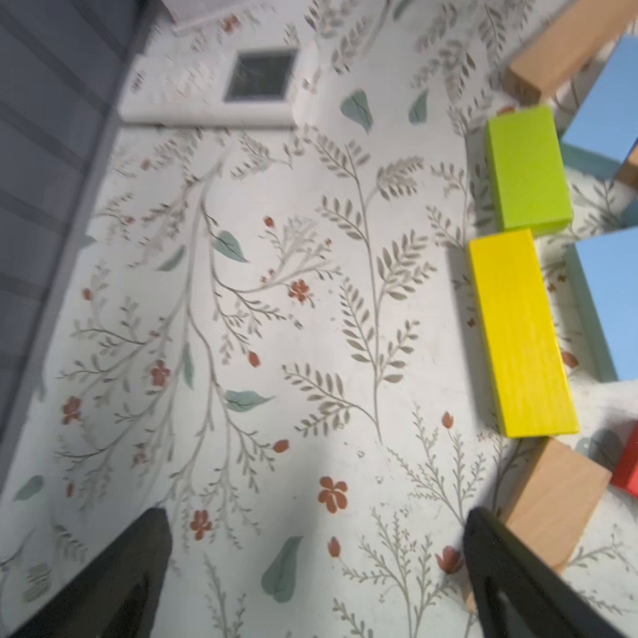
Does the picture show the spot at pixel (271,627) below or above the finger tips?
Below.
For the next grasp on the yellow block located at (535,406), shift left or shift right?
Right.
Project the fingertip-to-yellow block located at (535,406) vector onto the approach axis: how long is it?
~61mm.
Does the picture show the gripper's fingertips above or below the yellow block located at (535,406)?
Below.
